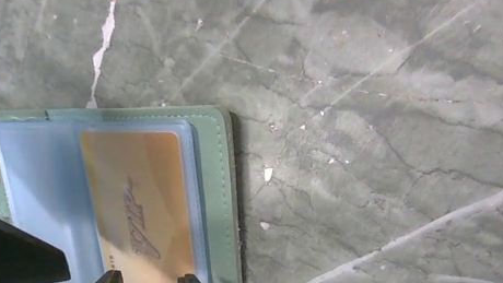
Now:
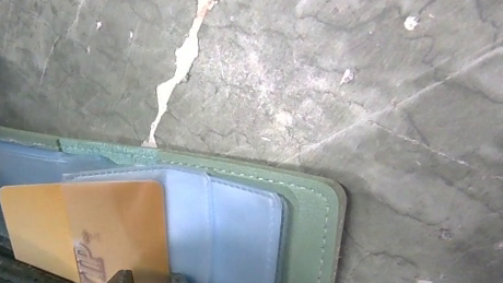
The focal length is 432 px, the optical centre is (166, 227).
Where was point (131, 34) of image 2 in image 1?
[75, 20]
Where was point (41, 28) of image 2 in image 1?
[18, 27]
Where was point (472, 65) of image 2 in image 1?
[263, 1]
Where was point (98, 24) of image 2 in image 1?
[54, 17]
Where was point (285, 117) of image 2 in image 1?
[170, 61]
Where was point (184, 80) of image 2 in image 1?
[108, 47]
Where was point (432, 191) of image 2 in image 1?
[259, 96]
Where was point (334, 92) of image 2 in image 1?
[194, 36]
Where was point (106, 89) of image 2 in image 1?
[62, 65]
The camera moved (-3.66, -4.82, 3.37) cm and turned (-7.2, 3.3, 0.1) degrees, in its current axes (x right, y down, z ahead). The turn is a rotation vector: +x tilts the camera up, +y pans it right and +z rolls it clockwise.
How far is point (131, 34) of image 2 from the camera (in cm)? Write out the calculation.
In image 1: (75, 20)
Lens distortion: small
Without the rotation = (75, 20) rotated by (7.2, -3.3, -0.1) degrees = (40, -55)
Shift in x = 40 - 131 = -91 px
Pixels from centre = 40 - 166 = -126 px
Depth = (focal length * move right - pixels from centre * move ahead) / shift = (432 * (-3.66) - (-126) * 3.37) / (-91) = (-1581.12 - (-424.62)) / (-91) = -1156.5 / (-91) = 12.7 cm
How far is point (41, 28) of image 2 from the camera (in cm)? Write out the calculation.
In image 1: (18, 27)
Lens distortion: small
Without the rotation = (18, 27) rotated by (7.2, -3.3, -0.1) degrees = (-23, -49)
Shift in y = -49 - 28 = -77 px
Pixels from centre = -49 - 227 = -276 px
Depth = (focal length * move down - pixels from centre * move ahead) / shift = (432 * (-4.82) - (-276) * 3.37) / (-77) = (-2082.24 - (-930.12)) / (-77) = -1152.12 / (-77) = 15.0 cm
